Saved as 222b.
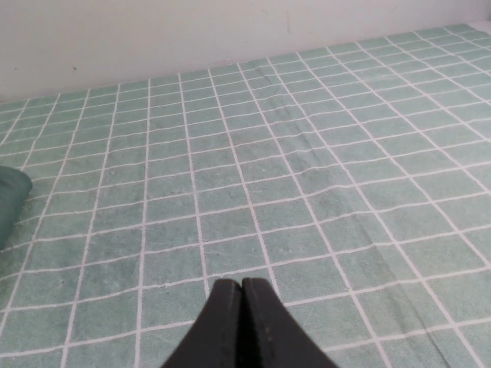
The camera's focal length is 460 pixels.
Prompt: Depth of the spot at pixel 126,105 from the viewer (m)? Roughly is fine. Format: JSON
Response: {"estimate_m": 0.65}

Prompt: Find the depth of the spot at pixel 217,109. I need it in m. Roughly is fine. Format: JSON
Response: {"estimate_m": 0.61}

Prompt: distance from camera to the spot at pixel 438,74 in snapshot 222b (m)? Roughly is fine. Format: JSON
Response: {"estimate_m": 0.62}

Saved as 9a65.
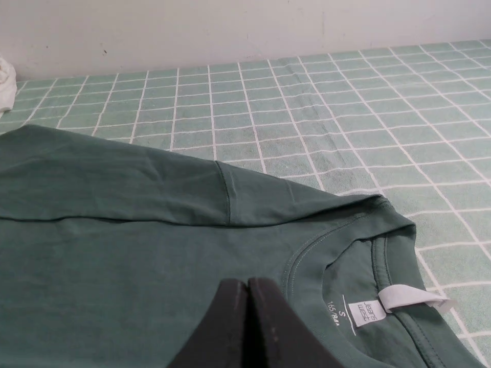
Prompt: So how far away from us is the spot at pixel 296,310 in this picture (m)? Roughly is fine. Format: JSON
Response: {"estimate_m": 0.31}

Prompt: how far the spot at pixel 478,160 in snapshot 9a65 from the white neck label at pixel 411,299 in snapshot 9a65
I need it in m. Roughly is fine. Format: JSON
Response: {"estimate_m": 0.22}

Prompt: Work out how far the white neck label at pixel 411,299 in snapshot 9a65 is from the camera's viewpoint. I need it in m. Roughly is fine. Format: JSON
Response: {"estimate_m": 0.30}

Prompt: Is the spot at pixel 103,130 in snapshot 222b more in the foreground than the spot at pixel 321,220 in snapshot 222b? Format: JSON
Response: {"estimate": false}

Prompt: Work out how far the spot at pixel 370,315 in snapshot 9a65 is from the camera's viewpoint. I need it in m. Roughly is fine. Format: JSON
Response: {"estimate_m": 0.30}

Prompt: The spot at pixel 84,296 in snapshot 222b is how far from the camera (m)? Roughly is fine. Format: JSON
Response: {"estimate_m": 0.34}

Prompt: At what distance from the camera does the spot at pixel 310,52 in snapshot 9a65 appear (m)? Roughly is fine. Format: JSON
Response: {"estimate_m": 0.75}

